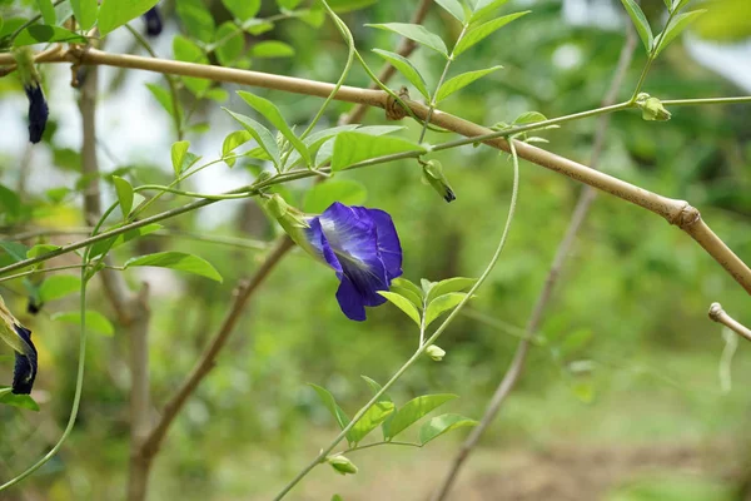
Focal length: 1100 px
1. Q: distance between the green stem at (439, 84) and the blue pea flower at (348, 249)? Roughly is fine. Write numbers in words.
sixty-two millimetres
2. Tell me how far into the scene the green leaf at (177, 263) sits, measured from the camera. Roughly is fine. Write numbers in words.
three hundred eighty-seven millimetres
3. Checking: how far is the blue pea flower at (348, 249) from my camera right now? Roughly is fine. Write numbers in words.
three hundred sixty millimetres
